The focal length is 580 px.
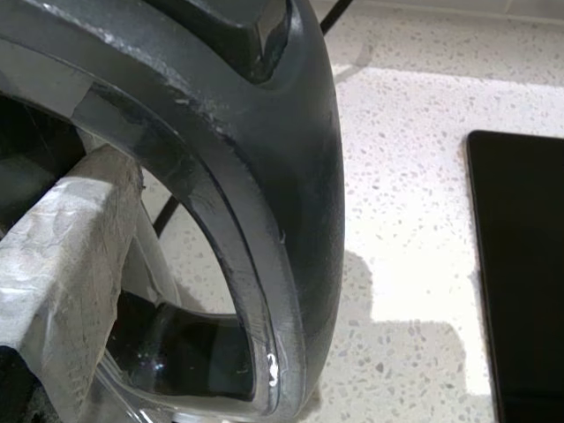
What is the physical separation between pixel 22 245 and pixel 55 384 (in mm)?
23

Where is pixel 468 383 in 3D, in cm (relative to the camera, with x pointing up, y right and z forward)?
(-8.2, 9.0, 27.4)

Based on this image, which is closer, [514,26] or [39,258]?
[39,258]

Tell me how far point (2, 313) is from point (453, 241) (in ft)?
0.890

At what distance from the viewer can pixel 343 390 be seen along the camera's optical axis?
0.270 metres

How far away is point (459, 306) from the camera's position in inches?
11.66

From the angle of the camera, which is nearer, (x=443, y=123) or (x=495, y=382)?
(x=495, y=382)

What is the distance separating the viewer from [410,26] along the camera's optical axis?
1.228 feet

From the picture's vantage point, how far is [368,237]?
316 mm

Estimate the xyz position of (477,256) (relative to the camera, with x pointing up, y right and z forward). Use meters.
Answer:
(-0.025, 0.108, 0.312)

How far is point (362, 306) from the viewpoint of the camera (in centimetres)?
29.3

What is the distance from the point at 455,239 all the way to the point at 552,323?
6.5cm

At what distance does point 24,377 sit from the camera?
0.078 m

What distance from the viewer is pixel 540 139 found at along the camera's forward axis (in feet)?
1.168

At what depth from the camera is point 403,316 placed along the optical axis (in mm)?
292

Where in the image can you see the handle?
[265,151]

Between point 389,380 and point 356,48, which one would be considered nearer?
point 389,380
